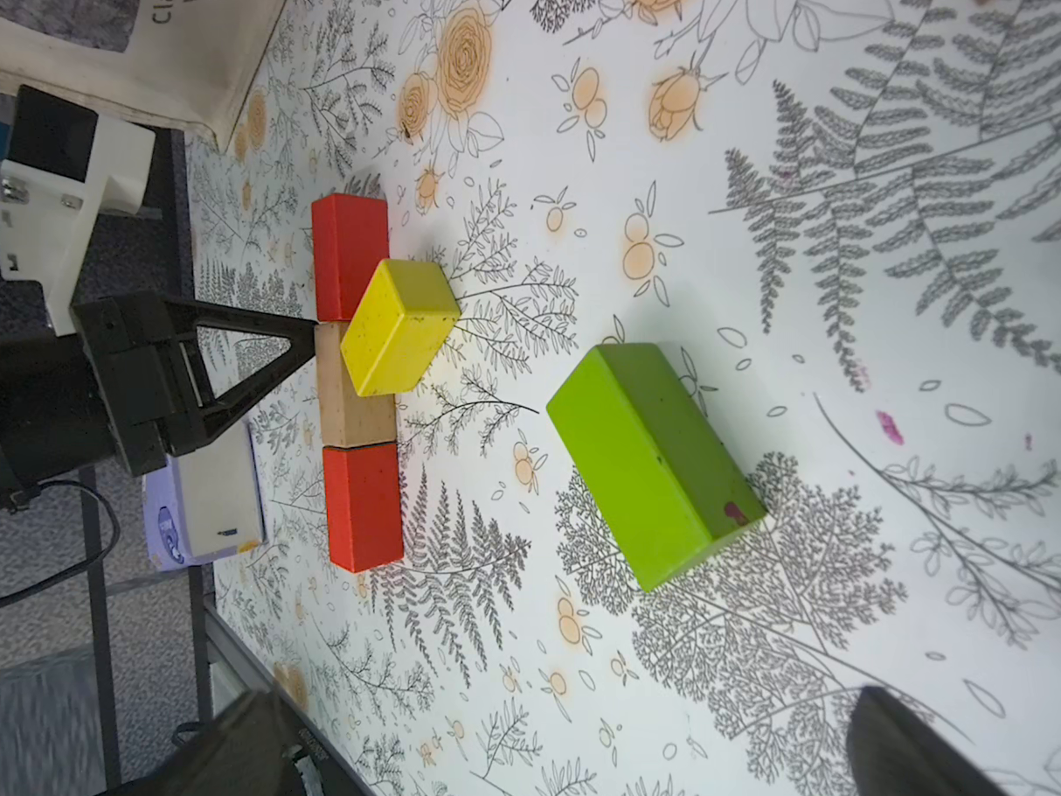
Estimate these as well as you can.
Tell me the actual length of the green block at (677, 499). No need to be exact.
roughly 61 mm
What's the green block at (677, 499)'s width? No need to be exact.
roughly 39 mm
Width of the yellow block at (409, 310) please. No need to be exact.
roughly 41 mm
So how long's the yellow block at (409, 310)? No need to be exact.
roughly 67 mm
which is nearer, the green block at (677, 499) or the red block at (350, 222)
the green block
